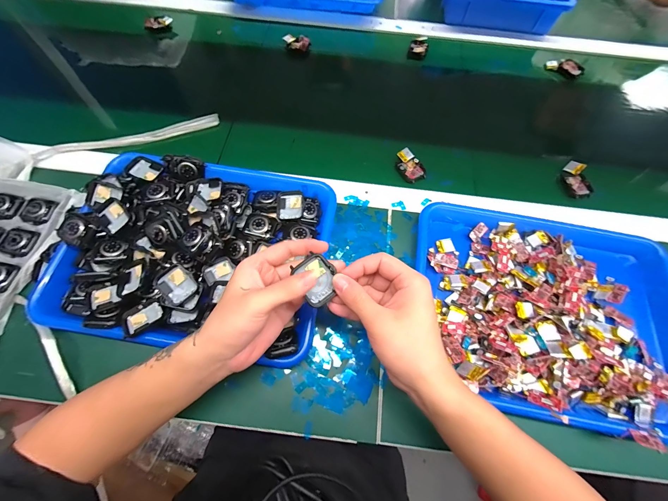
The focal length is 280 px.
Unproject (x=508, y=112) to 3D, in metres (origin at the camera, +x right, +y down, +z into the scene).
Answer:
(0.666, -0.528, 1.075)

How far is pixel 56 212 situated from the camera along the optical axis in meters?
0.392

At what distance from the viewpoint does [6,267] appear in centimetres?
35.9

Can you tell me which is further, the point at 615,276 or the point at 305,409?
the point at 615,276

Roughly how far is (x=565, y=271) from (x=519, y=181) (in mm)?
173

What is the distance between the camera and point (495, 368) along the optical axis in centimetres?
30.6

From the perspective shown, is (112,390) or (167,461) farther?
(167,461)

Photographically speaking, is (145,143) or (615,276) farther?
(145,143)

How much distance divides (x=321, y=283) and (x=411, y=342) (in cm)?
9.7

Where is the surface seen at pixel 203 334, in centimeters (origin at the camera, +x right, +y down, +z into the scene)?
(-11.3, 7.3, 24.4)

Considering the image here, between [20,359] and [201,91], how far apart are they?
64.16 inches

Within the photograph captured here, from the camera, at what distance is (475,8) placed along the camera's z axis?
1.835 ft

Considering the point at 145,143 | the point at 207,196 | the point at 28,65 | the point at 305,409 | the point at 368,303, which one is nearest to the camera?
the point at 368,303

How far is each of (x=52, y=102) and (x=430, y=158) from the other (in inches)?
38.04

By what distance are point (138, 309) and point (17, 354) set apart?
0.516ft

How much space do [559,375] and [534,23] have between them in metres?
0.668

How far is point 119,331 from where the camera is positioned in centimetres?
32.0

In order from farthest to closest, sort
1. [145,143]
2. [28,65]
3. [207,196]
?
[28,65], [145,143], [207,196]

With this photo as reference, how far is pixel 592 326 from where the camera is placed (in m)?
0.338

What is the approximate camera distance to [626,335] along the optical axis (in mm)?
345

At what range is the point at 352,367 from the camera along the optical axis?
1.112 ft

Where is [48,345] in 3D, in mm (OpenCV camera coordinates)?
(-317, 106, 313)

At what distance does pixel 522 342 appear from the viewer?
0.328 metres
